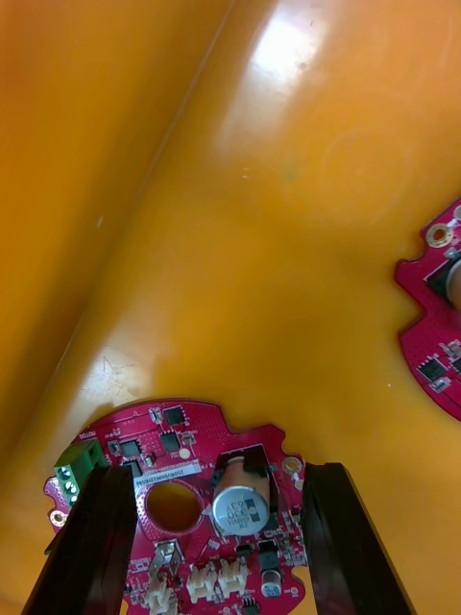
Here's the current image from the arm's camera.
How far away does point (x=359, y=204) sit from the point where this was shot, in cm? 9.7 cm.
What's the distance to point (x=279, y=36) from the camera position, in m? Maybe 0.086 m.
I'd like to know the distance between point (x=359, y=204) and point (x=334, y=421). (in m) That's roughly 0.067 m.
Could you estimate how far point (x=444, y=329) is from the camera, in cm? 10.1 cm or so.
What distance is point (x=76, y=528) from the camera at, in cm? That's 8.1 cm.
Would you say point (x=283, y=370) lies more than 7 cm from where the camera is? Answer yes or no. Yes
